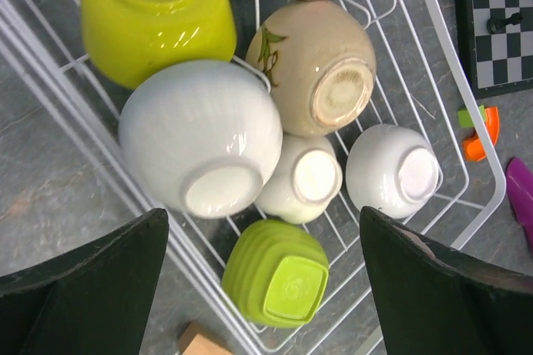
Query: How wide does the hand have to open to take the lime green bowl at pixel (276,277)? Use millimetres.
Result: I'd put it at 93 mm.
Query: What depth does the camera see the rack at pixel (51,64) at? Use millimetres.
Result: The camera is 268 mm from the rack at pixel (51,64).
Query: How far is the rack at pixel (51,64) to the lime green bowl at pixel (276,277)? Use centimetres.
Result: Close to 25.7 cm.
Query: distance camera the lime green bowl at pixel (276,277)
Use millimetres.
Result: I'd say 287 mm.
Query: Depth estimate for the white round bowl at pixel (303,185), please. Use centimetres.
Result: Around 30.0 cm.
